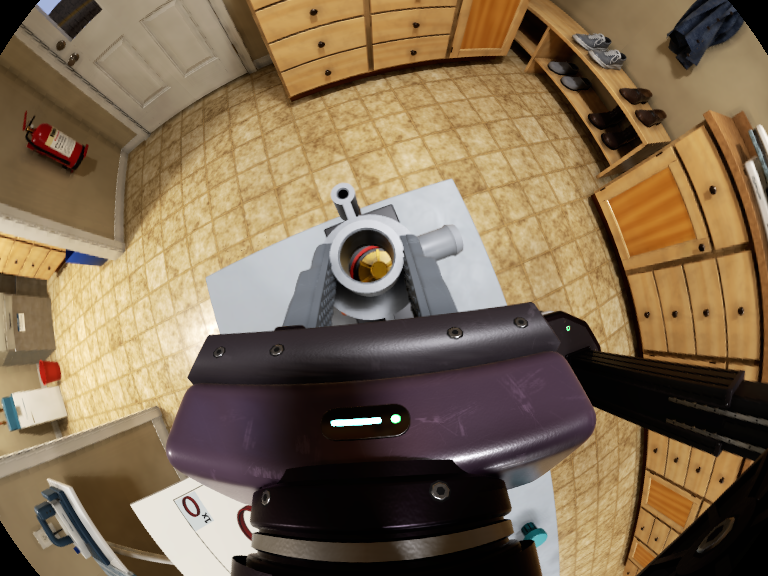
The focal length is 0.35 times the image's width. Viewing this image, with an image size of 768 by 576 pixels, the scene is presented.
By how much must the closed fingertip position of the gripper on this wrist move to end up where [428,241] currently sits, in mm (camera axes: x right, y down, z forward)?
(40, -11, 19)

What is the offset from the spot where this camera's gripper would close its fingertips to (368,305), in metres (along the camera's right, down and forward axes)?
(0.000, 0.032, 0.010)

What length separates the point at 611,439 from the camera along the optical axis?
101.8 centimetres

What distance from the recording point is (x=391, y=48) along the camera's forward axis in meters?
0.963

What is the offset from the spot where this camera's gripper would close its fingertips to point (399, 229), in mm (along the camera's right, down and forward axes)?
(20, -18, 14)

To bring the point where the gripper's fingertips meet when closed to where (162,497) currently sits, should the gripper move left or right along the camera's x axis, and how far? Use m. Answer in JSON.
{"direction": "left", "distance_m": 0.130}

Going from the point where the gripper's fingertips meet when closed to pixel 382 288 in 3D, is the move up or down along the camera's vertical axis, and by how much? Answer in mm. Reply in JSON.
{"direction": "down", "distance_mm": 21}

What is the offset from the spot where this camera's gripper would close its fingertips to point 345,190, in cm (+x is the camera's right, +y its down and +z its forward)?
(-1.7, -4.8, 1.9)

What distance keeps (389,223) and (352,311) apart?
6.3 cm

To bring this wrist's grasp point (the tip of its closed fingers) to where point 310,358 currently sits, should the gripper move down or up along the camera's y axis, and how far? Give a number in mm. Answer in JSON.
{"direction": "down", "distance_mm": 40}

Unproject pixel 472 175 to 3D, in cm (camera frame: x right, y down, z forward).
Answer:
(41.7, -53.0, 115.4)

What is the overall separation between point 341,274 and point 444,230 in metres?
0.084

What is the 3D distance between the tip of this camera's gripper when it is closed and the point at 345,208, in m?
0.040

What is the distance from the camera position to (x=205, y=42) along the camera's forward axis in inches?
33.57

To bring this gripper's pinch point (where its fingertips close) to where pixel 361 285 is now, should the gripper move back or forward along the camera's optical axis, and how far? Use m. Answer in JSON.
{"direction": "back", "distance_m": 0.021}

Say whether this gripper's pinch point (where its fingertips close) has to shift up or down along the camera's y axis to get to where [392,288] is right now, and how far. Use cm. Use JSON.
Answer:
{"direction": "down", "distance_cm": 2.1}

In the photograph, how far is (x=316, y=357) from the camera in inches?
2.72

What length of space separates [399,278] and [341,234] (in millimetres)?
50

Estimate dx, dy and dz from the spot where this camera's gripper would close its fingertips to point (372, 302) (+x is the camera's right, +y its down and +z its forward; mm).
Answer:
(2, 30, 10)

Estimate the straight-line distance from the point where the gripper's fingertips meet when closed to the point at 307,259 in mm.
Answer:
211
